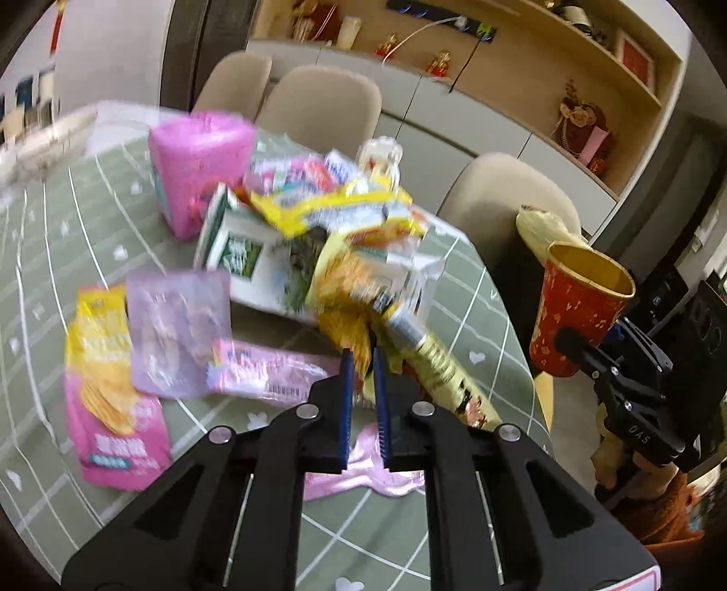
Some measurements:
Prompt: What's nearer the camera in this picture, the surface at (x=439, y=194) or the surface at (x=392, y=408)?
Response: the surface at (x=392, y=408)

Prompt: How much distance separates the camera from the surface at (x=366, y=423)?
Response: about 155 mm

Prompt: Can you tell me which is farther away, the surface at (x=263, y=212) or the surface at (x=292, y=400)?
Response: the surface at (x=263, y=212)

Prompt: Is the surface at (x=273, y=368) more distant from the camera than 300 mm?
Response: nope

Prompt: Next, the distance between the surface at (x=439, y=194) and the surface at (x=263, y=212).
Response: about 932 mm

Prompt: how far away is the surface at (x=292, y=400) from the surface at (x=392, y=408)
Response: about 73 mm

